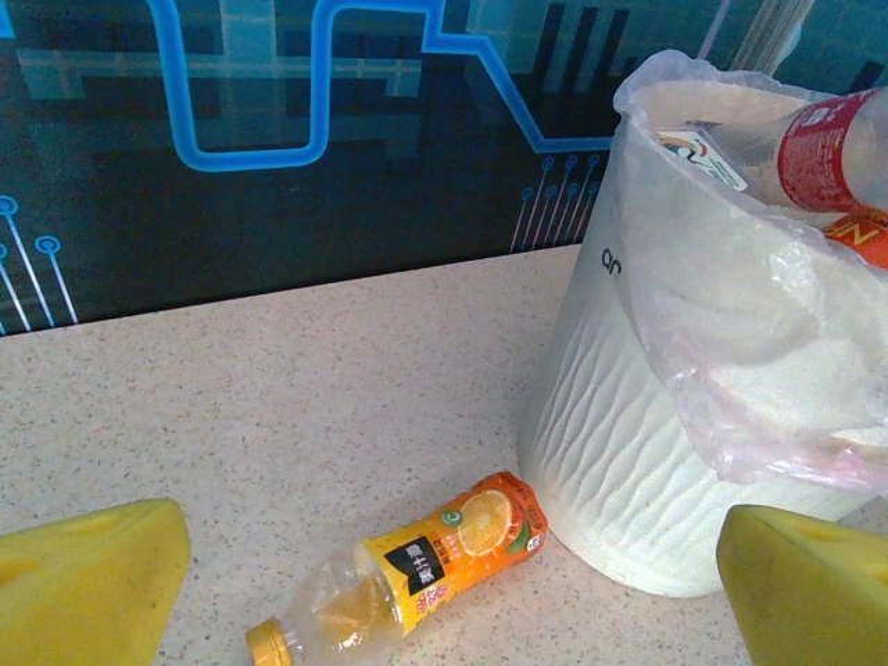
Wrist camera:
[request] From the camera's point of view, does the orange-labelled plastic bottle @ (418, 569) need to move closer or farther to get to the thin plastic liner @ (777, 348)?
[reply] closer
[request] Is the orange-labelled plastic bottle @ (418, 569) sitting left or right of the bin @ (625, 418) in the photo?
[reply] left
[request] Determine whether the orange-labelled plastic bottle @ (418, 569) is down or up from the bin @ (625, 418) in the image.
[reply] down
